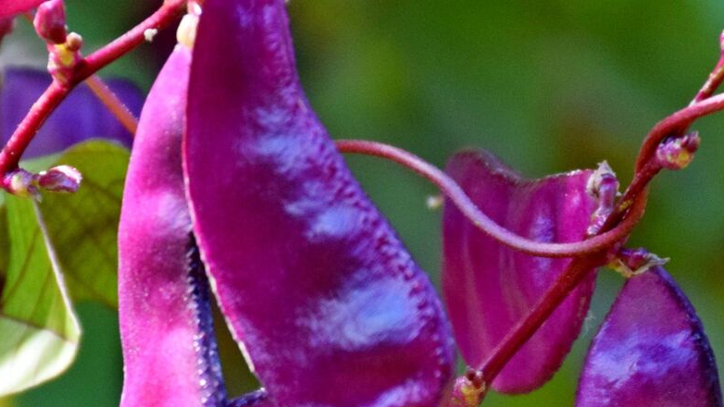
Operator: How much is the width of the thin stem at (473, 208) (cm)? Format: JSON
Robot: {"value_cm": 0.3}
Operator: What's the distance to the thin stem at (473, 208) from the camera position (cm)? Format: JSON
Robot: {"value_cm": 36.1}
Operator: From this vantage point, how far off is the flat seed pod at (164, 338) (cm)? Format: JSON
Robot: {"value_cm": 35.2}
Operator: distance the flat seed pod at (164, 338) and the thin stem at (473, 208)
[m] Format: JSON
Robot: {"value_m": 0.053}
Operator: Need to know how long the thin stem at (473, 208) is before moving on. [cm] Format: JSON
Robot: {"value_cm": 4.6}
